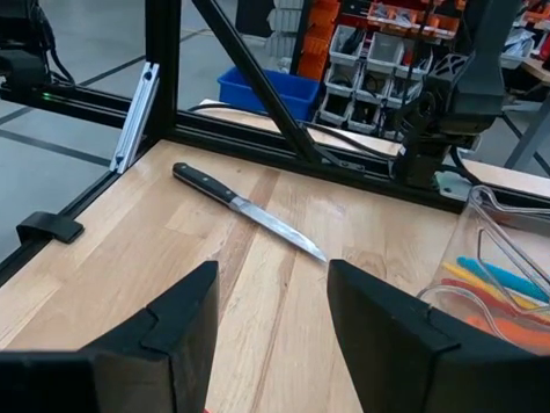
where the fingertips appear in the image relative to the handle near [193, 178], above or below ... Below.
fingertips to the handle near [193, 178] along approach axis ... 34 cm.
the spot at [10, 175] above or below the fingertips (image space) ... Above.
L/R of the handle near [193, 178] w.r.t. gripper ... Left.
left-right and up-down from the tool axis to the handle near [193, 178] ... 6 cm left, 7 cm down.
